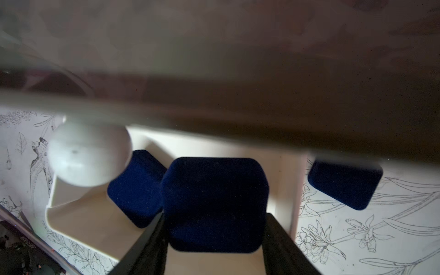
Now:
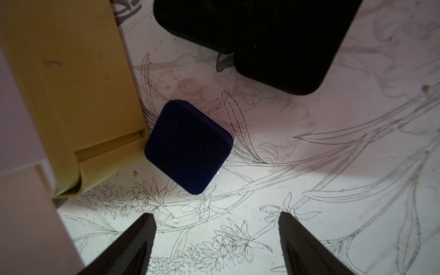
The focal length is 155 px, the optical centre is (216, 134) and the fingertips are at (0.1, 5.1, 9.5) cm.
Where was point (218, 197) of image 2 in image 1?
[314, 201]
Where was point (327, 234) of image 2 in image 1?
[395, 257]
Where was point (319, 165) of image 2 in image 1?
[399, 202]
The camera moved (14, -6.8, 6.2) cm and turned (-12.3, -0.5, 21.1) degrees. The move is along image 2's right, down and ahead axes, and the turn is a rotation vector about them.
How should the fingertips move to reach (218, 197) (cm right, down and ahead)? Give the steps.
In image 1: (314, 201)
Lens distortion: small
Without the rotation = (314, 201) rotated by (12.3, 0.5, -21.1) degrees = (323, 128)
Shift in x = 323 - 218 = 105 px
Pixels from centre = 323 - 216 = 107 px
Depth = (focal length * move right - pixels from centre * move ahead) / shift = (155 * 14 - 107 * 6.2) / 105 = (2170 - 663.4) / 105 = 1506.6 / 105 = 14.3 cm
Right of the camera ≈ 0.2 cm
Down from the camera ≈ 5.5 cm
From the fingertips = (right, down, depth) - fingertips = (0.2, 5.5, 14.3) - (0.1, 5.1, 9.5) = (0.1, 0.4, 4.8) cm
Between the fingers? no
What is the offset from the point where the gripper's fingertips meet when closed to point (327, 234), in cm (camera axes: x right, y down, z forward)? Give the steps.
In image 1: (395, 257)
Lens distortion: small
Without the rotation = (395, 257) rotated by (12.3, 0.5, -21.1) degrees = (406, 148)
Shift in y = 148 - 234 = -86 px
Pixels from centre = 148 - 134 = 14 px
Depth = (focal length * move down - pixels from centre * move ahead) / shift = (155 * (-6.8) - 14 * 6.2) / (-86) = (-1054 - 86.8) / (-86) = -1140.8 / (-86) = 13.3 cm
Right of the camera ≈ 9.6 cm
Down from the camera ≈ 8.0 cm
From the fingertips = (right, down, depth) - fingertips = (9.6, 8.0, 13.3) - (0.1, 5.1, 9.5) = (9.5, 2.9, 3.8) cm
Between the fingers? no
